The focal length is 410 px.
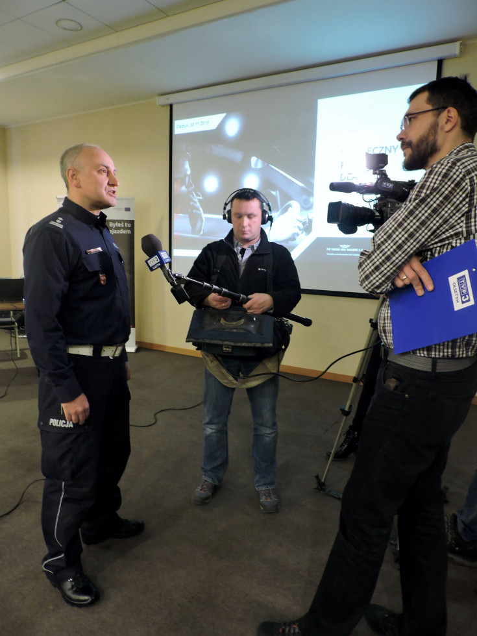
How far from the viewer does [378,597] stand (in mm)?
1607

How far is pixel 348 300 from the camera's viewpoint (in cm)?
440

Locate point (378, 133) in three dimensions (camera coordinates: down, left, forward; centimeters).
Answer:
(-180, -137, 401)

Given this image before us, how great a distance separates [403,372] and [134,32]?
419 centimetres

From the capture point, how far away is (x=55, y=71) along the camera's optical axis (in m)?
4.62

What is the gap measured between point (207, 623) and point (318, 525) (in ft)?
2.54

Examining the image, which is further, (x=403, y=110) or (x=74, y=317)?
(x=403, y=110)

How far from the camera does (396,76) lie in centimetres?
385

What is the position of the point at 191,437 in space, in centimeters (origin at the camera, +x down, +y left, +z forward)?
(87, 34, 300)

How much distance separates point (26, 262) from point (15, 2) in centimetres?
330

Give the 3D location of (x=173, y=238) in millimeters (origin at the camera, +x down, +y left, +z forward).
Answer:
(-1051, 858, 5438)

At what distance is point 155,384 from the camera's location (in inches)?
166

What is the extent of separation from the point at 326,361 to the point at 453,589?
3015 millimetres

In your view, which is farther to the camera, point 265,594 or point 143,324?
point 143,324

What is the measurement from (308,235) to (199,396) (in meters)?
2.08

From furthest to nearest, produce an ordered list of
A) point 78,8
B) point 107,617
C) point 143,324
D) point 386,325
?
point 143,324 > point 78,8 > point 107,617 > point 386,325

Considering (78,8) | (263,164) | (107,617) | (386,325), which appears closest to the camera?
(386,325)

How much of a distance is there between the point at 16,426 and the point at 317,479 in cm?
228

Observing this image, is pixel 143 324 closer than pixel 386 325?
No

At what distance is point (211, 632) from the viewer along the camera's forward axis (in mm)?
1426

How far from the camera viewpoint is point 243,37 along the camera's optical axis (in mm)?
3658

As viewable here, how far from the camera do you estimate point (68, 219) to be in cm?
155

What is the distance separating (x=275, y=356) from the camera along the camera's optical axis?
2.08 metres
